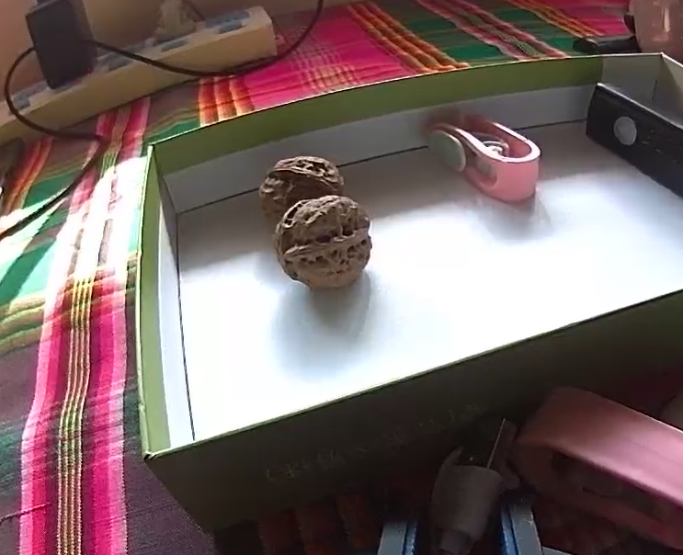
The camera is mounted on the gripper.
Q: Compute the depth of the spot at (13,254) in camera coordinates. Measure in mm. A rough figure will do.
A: 247 millimetres
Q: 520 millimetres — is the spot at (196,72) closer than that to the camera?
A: yes
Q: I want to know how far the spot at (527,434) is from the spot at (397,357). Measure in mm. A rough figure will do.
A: 53 millimetres
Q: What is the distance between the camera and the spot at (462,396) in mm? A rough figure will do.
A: 115 millimetres
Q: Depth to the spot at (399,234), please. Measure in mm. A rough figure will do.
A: 199 millimetres
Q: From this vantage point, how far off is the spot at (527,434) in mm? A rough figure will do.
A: 112 millimetres
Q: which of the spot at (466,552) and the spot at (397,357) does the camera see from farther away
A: the spot at (397,357)
